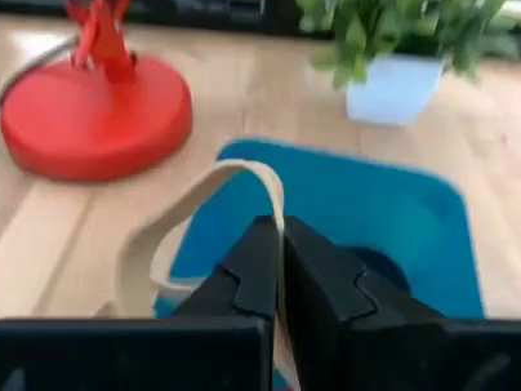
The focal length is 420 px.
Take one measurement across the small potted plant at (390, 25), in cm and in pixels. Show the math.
Actual size ≈ 14.8 cm
Endpoints: (301, 25), (512, 25)
Apparent size = 512 − 301 = 211 px
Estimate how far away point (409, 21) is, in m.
0.27
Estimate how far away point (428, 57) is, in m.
0.30
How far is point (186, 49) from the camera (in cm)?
44.4
